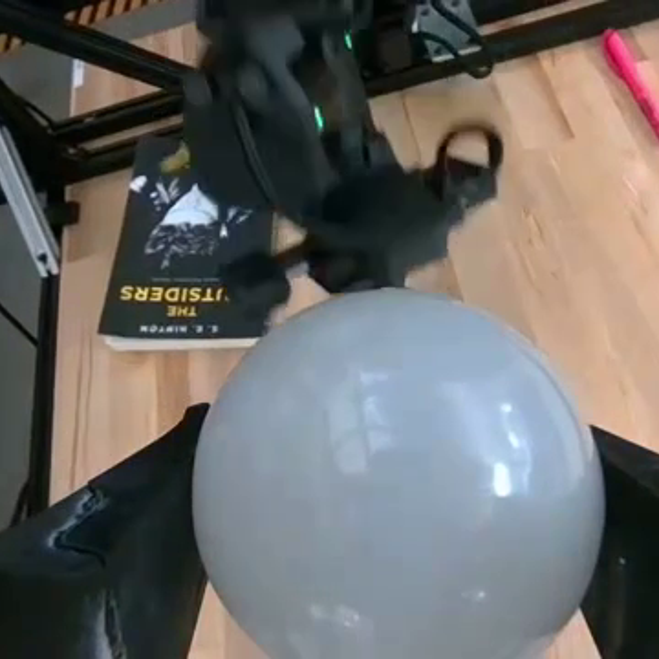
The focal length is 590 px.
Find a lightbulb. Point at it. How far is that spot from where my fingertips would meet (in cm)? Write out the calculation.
Where the fingertips would meet: at (384, 433), depth ≈ 10.9 cm
Lightbulb: at (398, 487), depth ≈ 7.6 cm
Forward = object depth - fingertip depth = 7.6 - 10.9 = -3.3 cm
Right of the fingertips ≈ -0.1 cm
Down from the fingertips ≈ 0.1 cm
Total distance = √(forward² + right² + down²) = √((-3.3)² + (-0.1)² + 0.1²) = 3.3 cm
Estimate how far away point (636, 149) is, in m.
0.496
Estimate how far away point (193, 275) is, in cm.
51.5
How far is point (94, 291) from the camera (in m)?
0.555
